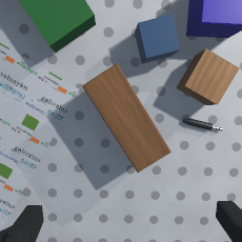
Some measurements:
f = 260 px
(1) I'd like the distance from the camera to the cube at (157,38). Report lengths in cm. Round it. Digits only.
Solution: 28
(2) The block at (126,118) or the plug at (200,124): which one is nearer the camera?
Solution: block
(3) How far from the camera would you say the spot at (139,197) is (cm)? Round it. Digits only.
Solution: 32
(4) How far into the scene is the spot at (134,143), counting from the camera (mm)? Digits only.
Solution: 264
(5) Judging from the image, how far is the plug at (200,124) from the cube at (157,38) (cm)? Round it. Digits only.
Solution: 11
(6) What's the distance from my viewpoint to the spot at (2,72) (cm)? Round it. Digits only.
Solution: 31
